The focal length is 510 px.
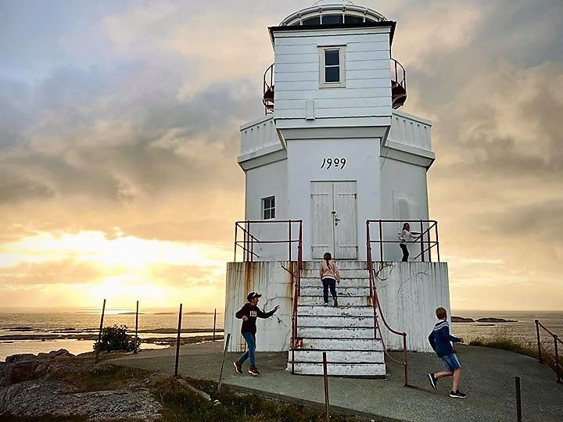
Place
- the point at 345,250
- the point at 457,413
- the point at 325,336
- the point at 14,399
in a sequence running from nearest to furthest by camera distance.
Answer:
the point at 457,413
the point at 14,399
the point at 325,336
the point at 345,250

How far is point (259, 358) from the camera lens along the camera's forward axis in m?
11.9

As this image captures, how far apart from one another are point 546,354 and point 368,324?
14.9 ft

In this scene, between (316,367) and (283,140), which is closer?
(316,367)

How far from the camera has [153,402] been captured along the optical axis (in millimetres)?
8070

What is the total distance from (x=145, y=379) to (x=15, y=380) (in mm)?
4966

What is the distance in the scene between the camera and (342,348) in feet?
33.3

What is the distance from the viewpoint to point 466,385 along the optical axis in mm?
9125

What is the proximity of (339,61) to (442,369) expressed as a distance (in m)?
9.34

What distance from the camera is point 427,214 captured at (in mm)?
17859

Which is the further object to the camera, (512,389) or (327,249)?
(327,249)

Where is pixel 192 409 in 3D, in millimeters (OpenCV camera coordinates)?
(-1359, 3048, 7863)

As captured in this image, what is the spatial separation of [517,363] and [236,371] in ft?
21.3

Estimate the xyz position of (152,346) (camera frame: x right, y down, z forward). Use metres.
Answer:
(-9.27, 9.72, 36.78)

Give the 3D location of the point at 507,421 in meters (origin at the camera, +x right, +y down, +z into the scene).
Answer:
(3.07, 2.86, 6.98)

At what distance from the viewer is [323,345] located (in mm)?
10188

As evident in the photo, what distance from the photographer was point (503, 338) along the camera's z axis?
15.8 metres

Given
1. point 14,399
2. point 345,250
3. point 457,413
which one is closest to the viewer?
point 457,413

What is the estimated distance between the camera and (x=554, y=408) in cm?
776

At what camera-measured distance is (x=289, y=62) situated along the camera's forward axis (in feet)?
51.0

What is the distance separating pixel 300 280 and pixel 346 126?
4.86 metres

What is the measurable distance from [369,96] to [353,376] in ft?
27.8

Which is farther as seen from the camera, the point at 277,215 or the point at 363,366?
the point at 277,215
